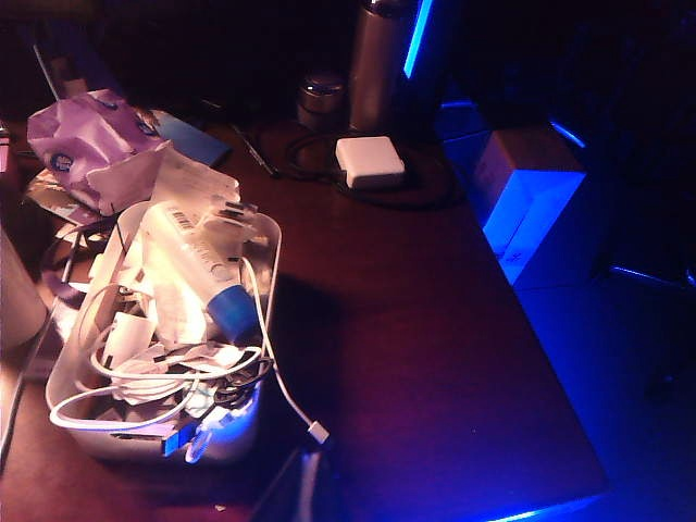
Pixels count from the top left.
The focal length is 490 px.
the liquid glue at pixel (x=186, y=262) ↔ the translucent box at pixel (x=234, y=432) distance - 16 centimeters
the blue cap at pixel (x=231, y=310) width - 4 centimeters
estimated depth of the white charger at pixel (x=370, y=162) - 66 centimeters
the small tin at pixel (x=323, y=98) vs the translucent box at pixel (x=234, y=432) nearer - The translucent box
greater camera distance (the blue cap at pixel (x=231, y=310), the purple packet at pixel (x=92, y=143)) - The purple packet
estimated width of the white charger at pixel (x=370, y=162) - 9 centimeters
